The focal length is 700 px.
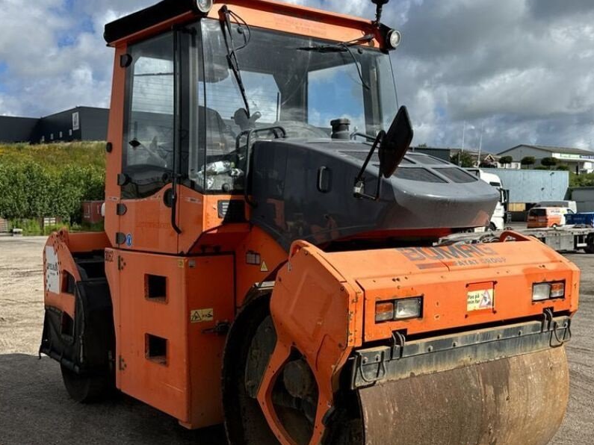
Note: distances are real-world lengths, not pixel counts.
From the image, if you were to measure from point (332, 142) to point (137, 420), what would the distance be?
2.81 meters

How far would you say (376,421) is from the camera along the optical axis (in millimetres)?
3020

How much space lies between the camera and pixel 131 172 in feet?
15.9

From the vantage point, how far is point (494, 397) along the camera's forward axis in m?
3.49

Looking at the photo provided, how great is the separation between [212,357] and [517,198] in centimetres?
4265

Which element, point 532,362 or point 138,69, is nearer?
point 532,362

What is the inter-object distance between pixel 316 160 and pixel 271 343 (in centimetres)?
99

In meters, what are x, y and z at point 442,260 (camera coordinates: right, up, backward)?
(0.72, -0.19, -3.44)

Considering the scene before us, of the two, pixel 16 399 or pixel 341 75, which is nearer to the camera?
pixel 341 75

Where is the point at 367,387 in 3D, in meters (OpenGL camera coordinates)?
(0.31, -0.72, -3.06)

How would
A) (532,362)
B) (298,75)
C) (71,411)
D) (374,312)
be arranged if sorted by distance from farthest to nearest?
1. (71,411)
2. (298,75)
3. (532,362)
4. (374,312)

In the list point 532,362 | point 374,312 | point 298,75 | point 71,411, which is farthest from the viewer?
point 71,411

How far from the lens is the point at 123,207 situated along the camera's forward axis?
491cm

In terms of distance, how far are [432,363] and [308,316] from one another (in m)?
0.65

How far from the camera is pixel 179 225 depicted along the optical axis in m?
4.22

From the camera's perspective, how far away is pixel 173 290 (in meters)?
4.27

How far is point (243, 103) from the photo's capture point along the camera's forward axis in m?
4.23

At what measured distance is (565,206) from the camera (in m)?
34.7

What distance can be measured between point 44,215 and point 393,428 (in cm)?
3372

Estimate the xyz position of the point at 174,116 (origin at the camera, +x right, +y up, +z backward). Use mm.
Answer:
(-749, 651, -4285)

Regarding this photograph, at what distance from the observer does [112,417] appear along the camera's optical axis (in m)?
5.51

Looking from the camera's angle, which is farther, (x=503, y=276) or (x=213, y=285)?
(x=213, y=285)

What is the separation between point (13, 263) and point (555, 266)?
16.5m
